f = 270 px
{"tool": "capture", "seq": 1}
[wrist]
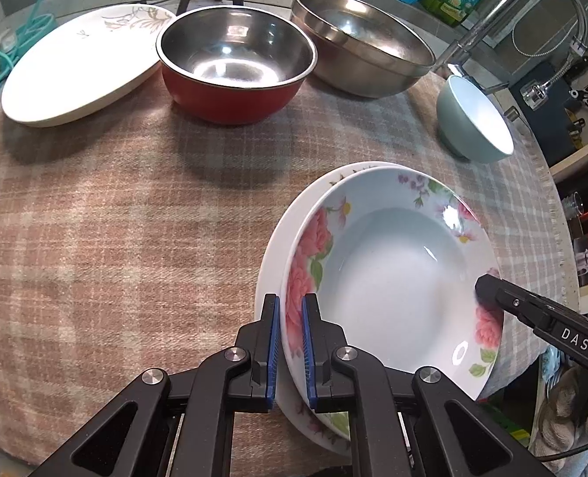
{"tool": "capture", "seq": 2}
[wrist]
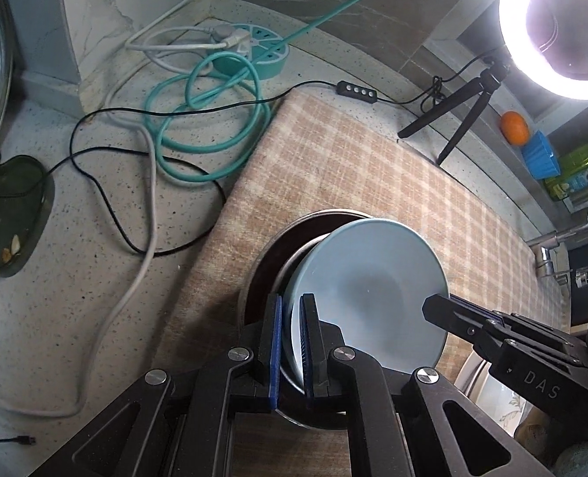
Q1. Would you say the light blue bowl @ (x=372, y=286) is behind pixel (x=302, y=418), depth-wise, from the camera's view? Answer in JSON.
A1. {"estimate": true}

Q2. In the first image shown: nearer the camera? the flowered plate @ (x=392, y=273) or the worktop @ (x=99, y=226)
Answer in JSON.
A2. {"estimate": "worktop"}

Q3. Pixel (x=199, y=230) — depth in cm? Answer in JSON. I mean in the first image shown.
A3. {"estimate_cm": 15.9}

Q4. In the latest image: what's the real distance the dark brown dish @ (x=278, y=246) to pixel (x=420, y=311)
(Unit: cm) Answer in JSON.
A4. {"estimate_cm": 10.5}

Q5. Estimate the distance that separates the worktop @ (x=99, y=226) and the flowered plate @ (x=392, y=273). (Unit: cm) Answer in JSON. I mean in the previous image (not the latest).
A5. {"estimate_cm": 19.7}

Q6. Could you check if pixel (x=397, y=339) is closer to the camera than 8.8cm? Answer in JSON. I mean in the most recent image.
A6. {"estimate": false}

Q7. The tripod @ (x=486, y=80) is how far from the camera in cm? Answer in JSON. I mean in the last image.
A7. {"estimate_cm": 25.1}

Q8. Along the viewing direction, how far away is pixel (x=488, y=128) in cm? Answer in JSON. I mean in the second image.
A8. {"estimate_cm": 39.3}

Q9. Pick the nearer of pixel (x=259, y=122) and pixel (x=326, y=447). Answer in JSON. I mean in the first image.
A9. {"estimate": "pixel (x=326, y=447)"}

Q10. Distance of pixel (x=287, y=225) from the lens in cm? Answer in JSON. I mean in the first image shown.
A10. {"estimate_cm": 13.9}

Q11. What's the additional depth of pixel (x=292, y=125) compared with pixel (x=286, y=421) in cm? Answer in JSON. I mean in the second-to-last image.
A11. {"estimate_cm": 5.9}

